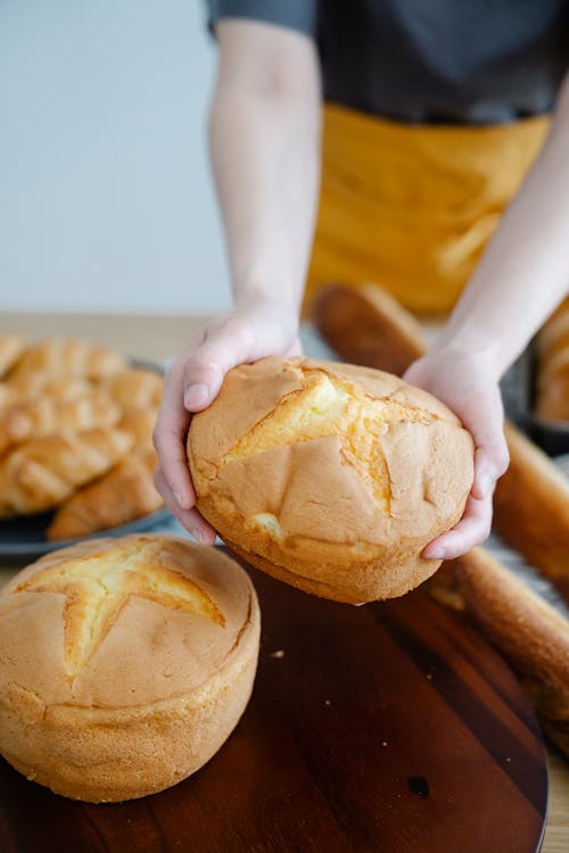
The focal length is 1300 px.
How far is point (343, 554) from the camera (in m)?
0.700
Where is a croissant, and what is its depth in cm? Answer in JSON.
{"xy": [64, 363], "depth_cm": 110.3}
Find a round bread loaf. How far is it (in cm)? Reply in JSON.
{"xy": [329, 475], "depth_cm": 70.3}
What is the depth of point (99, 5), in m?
1.575
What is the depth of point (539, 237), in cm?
85.5
